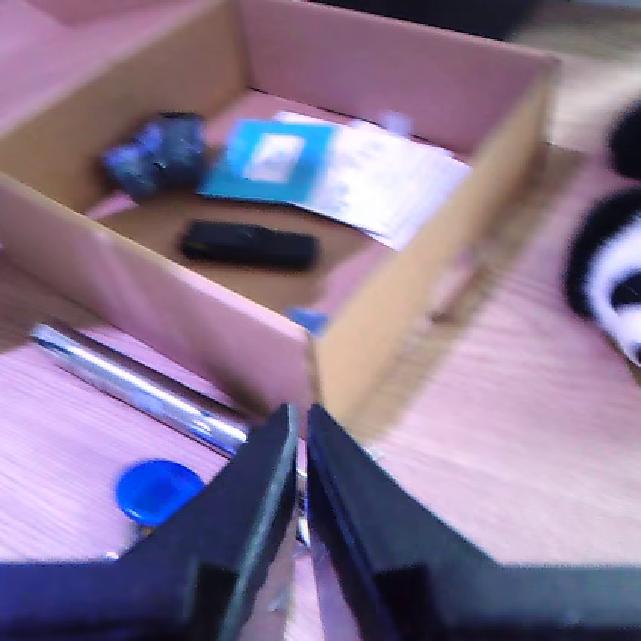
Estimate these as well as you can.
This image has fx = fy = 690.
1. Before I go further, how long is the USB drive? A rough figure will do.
7 centimetres
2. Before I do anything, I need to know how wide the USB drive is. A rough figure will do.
2 centimetres
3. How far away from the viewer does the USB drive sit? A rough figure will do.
34 centimetres
